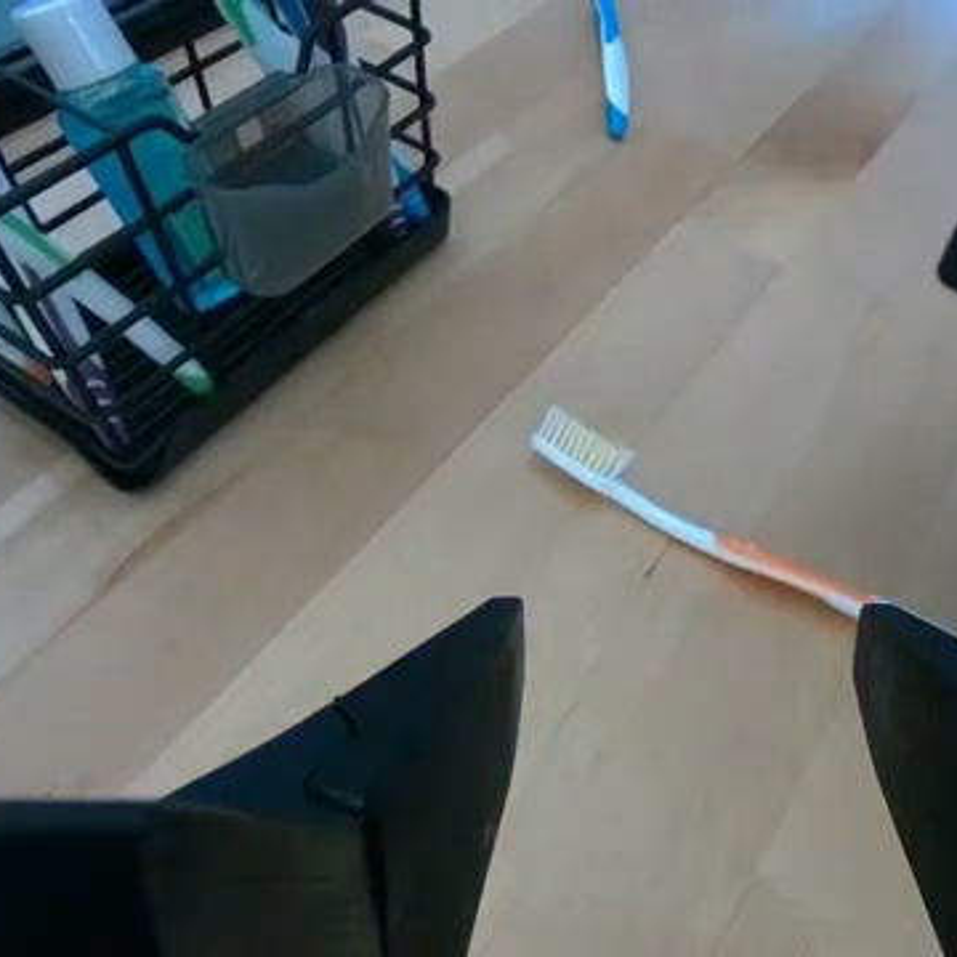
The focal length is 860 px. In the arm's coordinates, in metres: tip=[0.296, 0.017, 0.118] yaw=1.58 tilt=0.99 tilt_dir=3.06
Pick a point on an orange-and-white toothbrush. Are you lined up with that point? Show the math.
Orange-and-white toothbrush: at (567, 442)
Where the gripper would land, going straight down: (579, 872)
Offset right in the image ≈ -0.007 m
Offset up in the image ≈ 0.130 m
Image right, in the arm's axes = (cos(yaw), sin(yaw)) = (cos(1.58), sin(1.58)) = (-0.009, 1.000)
Image up, in the arm's axes = (-sin(yaw), cos(yaw)) = (-1.000, -0.009)
Move = offset right × image right + offset up × image up = -0.007 × (-0.009, 1.000) + 0.130 × (-1.000, -0.009) = (-0.130, -0.008) m
Goal = tip + move = (0.296, 0.017) + (-0.130, -0.008) = (0.166, 0.009) m
Distance to move = √((-0.130)² + (-0.008)²) = 0.130 m
Lined up (within 0.02 m)? 0.130 ≥ 0.02, so no
